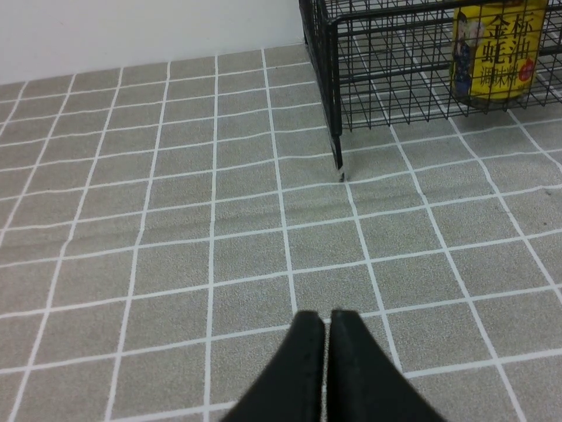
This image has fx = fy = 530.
Relative to the camera, pixel (x=88, y=104) sits at a depth of 51.3 cm.
The 3D distance between pixel (x=99, y=43) and pixel (x=35, y=364) comes to 36.5 cm.
Pixel (x=470, y=295) lies at a distance from pixel (x=233, y=299) of about 13.4 cm.
